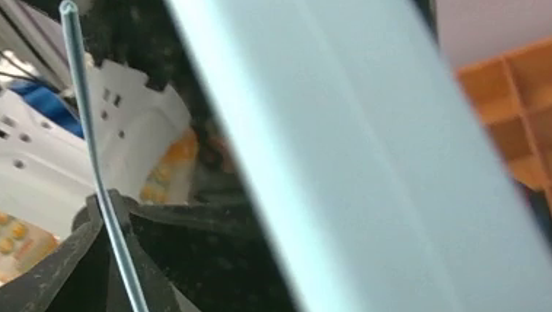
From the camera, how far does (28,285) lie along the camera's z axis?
99 mm

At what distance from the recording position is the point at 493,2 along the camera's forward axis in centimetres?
60.7

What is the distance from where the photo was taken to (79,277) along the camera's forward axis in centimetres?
10.7

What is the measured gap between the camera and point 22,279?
0.101 metres

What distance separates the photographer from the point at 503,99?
59.5 centimetres

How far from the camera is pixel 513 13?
613 mm

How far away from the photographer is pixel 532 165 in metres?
0.532

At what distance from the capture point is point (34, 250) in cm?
73.3

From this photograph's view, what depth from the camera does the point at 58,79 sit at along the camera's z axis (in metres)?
0.688
